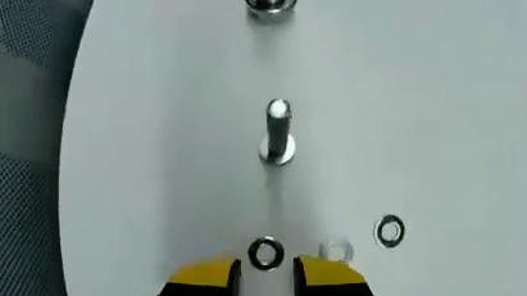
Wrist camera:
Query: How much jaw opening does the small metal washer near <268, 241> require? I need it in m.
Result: 0.019
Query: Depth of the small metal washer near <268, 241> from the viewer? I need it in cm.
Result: 14.4
